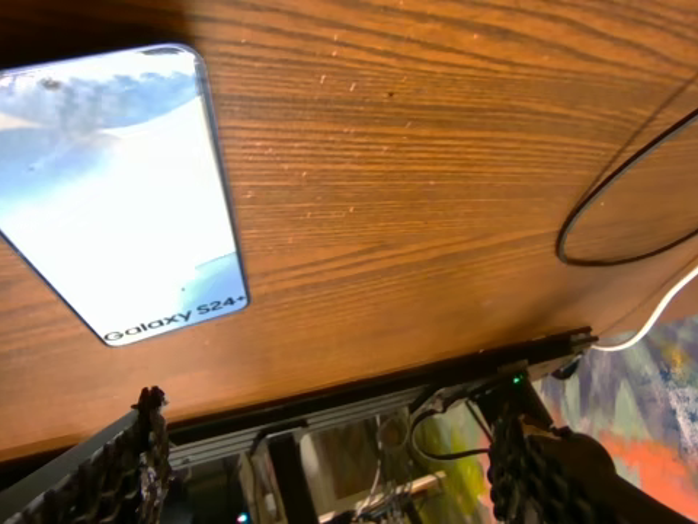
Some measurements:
Prompt: Say the depth of the spot at (x=227, y=364). Measure in centimeters. Return JSON.
Response: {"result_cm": 32.0}

Prompt: Along the viewing direction, how far away is the spot at (x=31, y=456) (centimeters)? Return JSON.
Response: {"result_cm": 33.0}

Prompt: Tell me how far into the scene the spot at (x=525, y=53) sits, measured from the camera. Measure in centimeters. Return JSON.
Response: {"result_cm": 18.8}

